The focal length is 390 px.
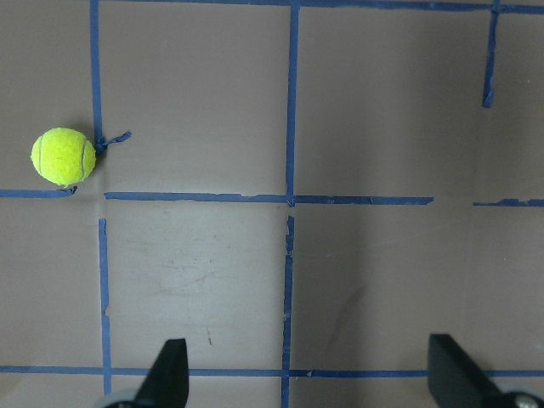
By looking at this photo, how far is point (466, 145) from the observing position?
0.498 meters

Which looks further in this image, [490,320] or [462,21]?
[490,320]

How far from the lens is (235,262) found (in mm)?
512

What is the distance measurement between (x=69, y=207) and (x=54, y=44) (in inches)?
7.80

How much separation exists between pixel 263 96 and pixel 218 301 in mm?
270

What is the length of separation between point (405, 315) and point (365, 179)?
0.192 meters

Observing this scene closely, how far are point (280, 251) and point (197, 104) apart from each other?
21.2cm

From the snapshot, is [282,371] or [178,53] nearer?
[178,53]

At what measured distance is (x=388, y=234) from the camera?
0.512m

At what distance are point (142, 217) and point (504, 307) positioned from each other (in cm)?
49.5

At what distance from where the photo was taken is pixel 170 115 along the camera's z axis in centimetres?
48.5

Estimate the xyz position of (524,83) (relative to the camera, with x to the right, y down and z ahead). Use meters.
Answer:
(0.311, -0.149, 0.489)

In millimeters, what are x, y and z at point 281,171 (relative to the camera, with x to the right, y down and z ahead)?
(8, -41, 497)

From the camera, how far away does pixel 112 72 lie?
1.562 ft

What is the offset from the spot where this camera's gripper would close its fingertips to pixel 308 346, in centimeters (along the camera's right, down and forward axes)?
(3.3, 13.4, 36.9)

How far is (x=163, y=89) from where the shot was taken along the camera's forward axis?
1.575ft

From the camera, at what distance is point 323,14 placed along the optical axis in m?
0.473

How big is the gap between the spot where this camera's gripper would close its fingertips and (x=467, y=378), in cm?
6.4

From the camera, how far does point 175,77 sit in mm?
479

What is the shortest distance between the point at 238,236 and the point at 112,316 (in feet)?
0.651

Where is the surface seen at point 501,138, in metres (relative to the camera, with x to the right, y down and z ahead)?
(0.287, -0.083, 0.498)

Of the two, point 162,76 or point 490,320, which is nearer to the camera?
point 162,76

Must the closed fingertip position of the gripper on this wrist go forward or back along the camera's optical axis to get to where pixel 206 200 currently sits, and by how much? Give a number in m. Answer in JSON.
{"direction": "forward", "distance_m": 0.339}

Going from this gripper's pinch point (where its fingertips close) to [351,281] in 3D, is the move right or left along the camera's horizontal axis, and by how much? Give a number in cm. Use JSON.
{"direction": "right", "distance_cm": 8.8}

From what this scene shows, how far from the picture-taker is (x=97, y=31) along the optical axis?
46.9 centimetres
